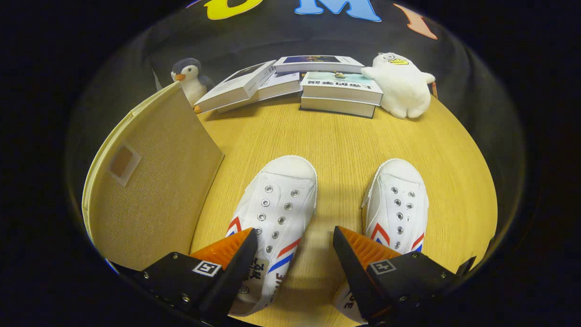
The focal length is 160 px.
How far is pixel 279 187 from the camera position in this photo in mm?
172

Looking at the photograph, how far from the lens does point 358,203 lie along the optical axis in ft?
0.630

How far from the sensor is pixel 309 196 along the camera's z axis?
16.2 cm

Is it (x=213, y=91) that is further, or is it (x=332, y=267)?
(x=213, y=91)

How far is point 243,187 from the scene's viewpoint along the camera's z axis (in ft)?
0.766

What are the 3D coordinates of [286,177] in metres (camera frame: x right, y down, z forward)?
(-0.005, 0.019, 0.181)

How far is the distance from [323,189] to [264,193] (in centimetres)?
8.8

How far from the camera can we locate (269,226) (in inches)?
5.62

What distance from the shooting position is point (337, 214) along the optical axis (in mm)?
188

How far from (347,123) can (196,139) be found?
0.886 feet

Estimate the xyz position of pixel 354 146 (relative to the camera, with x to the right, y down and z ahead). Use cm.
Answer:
(10.9, -3.4, 25.0)

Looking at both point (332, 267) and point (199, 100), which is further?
point (199, 100)

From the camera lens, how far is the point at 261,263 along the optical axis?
0.383ft

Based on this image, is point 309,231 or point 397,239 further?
point 309,231

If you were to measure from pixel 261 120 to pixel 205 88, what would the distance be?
27.7cm

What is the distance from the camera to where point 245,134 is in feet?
1.032

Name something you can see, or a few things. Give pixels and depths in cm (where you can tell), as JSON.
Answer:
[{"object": "penguin", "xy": [188, 79], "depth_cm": 32.2}, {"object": "books", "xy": [341, 91], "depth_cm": 26.2}, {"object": "box", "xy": [153, 182]}, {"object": "white toy", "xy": [401, 85], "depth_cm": 22.6}]

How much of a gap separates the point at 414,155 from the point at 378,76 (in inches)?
8.58
